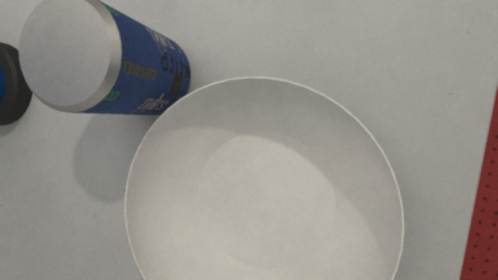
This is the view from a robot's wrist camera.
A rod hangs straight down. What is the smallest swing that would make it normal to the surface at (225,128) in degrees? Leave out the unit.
36
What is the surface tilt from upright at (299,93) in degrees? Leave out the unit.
23
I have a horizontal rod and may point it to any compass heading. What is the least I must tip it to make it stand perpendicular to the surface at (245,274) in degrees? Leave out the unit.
56
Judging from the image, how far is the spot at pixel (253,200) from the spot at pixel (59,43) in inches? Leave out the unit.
7.4
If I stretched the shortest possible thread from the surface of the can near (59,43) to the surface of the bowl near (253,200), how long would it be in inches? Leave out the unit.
0.6
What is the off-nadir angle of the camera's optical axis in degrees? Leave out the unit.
13
